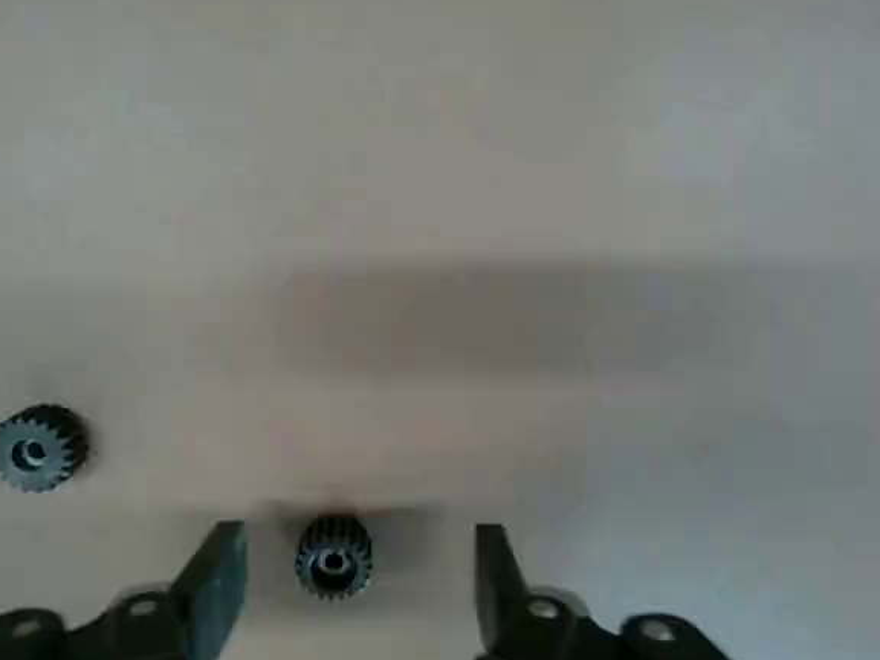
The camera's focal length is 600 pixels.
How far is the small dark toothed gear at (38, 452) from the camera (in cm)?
15.3
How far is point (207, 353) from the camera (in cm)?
16.0
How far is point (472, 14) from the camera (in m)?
0.145
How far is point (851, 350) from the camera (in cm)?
16.7
